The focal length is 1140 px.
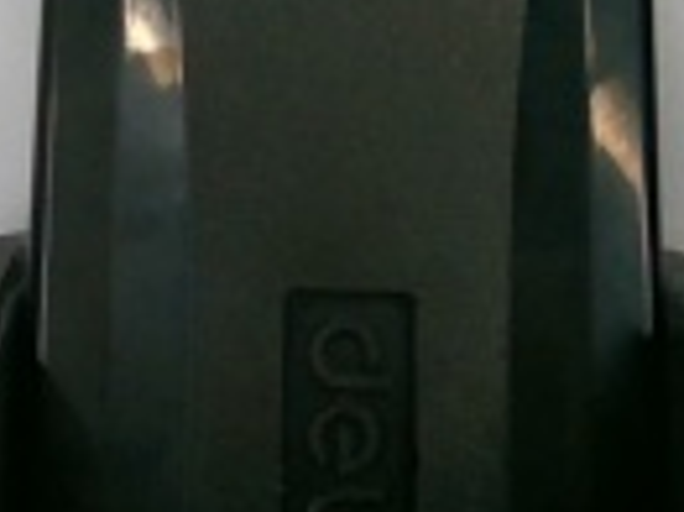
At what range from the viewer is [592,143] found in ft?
0.264

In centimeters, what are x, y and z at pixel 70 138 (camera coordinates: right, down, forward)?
(-1.9, -0.8, 7.7)

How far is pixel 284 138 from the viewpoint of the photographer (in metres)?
0.077

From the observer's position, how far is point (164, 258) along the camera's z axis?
0.247 ft

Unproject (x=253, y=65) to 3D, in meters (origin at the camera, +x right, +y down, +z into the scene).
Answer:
(-0.006, -0.013, 0.078)

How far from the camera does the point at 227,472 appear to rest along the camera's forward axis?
0.074 metres

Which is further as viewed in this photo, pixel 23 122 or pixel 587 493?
pixel 23 122

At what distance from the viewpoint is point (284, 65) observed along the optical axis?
0.256 ft

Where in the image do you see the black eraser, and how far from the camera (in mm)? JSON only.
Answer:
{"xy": [347, 133], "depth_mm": 78}

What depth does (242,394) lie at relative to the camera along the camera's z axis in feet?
0.245

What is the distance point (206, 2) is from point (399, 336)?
0.087 ft

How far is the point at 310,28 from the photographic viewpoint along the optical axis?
78mm

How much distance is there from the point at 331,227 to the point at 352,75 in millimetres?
11

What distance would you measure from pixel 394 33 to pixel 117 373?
1.18 inches

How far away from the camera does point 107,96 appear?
0.077m
